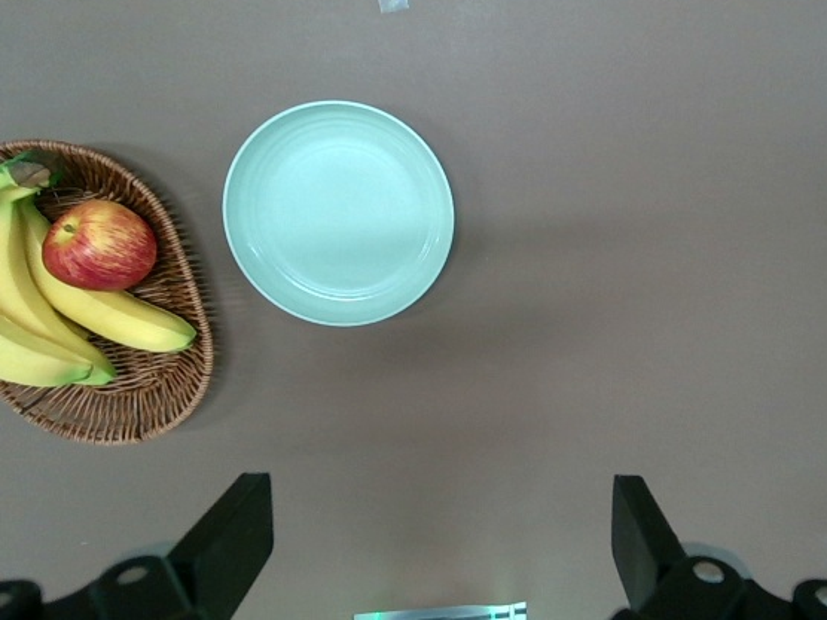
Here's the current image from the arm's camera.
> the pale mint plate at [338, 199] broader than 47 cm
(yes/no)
No.
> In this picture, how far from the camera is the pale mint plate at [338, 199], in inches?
About 20.0 in.
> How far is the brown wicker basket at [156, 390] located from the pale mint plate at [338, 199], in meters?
About 0.252 m.
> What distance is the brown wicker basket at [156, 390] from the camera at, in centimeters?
About 53.8 cm.
